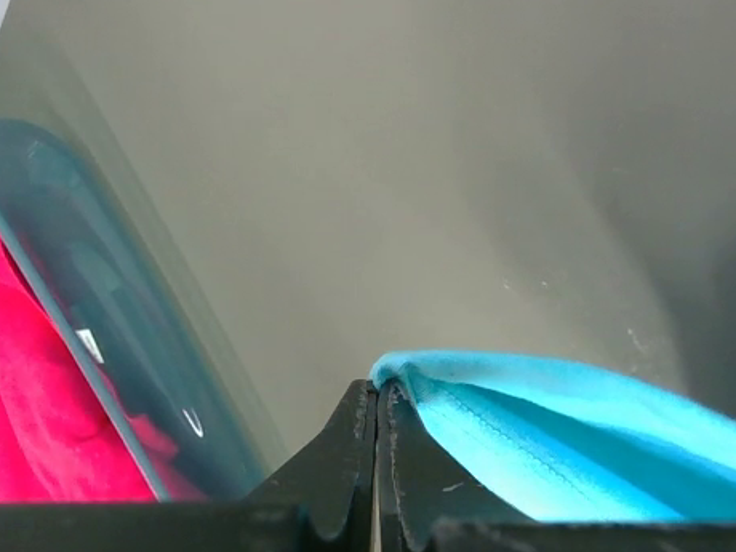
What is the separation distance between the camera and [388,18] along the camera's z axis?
0.212 m

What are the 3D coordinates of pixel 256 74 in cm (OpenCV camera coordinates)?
(-4.5, -8.1, 25.7)

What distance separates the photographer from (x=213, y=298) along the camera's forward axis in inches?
13.05

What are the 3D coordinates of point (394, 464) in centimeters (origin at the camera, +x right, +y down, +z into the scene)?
(0.4, 2.8, 9.1)

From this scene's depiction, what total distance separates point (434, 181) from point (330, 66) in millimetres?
58

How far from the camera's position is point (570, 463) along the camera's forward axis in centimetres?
15.1

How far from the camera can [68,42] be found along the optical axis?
0.328 m

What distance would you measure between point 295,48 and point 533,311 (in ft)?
0.432

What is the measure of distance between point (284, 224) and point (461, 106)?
0.104 meters

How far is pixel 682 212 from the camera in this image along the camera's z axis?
0.177 metres

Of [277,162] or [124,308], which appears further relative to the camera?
[124,308]

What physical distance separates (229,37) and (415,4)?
89 mm

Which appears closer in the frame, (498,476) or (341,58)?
(498,476)

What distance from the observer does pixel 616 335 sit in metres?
0.202

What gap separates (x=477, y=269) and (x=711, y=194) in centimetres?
8.0

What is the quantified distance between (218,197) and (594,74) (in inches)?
7.16

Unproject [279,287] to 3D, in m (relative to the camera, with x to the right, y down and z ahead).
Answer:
(-0.042, 0.006, 0.296)

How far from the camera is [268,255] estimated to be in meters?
0.292

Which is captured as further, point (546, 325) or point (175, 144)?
point (175, 144)

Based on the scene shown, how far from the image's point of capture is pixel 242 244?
30.1 centimetres

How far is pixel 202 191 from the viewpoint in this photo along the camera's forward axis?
0.304 meters

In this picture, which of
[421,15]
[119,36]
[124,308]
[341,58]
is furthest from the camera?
[124,308]

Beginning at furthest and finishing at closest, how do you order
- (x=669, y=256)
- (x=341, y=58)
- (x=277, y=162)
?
(x=277, y=162) → (x=341, y=58) → (x=669, y=256)
